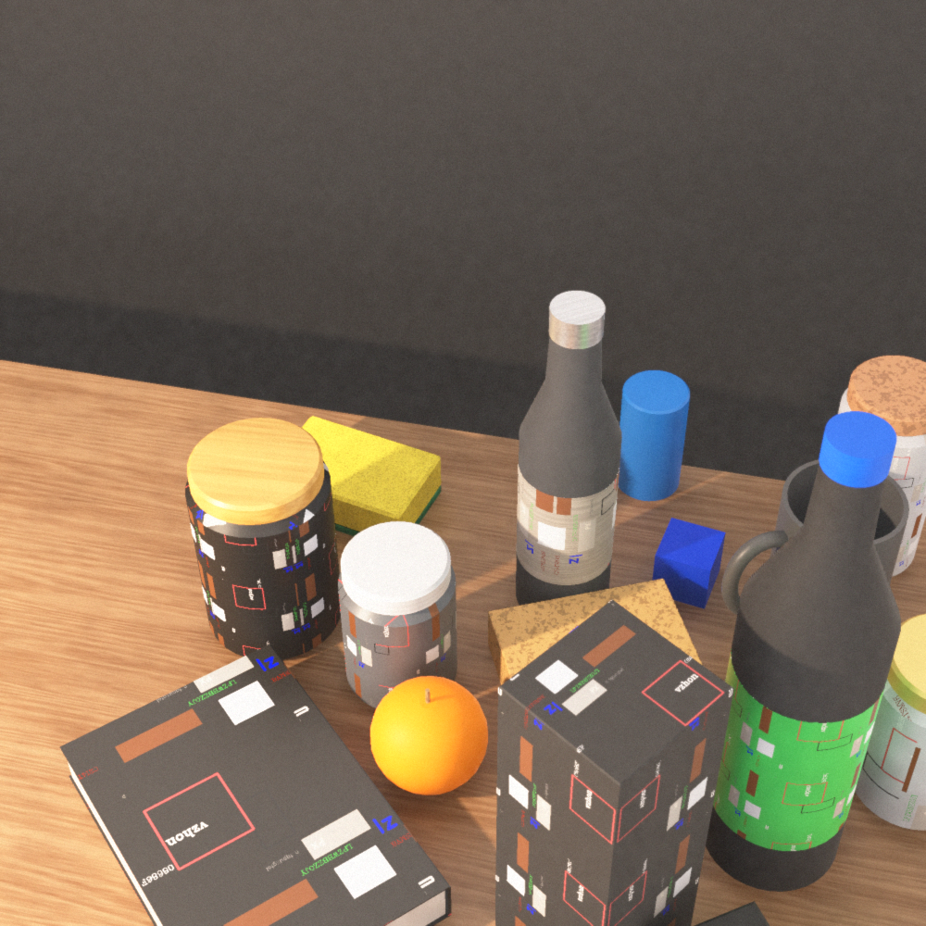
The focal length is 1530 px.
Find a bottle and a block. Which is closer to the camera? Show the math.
Bottle: pixel (568, 462), depth ~ 87.2 cm
Block: pixel (689, 561), depth ~ 96.0 cm
Compare the depths: 87.2 < 96.0
Answer: bottle
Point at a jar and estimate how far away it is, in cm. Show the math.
Pixel: (396, 608)
Opposite edges: (391, 523), (406, 679)
Size in pixels = sqrt((406 - 391)**2 + (679 - 523)**2) = 157 px
Actual size ~ 9.1 cm
Distance = focal length * actual size / size in pixels = 1530 * 9.1 / 157 = 88.7 cm
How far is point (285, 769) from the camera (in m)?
0.857
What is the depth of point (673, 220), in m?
1.323
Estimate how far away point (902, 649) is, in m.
0.806
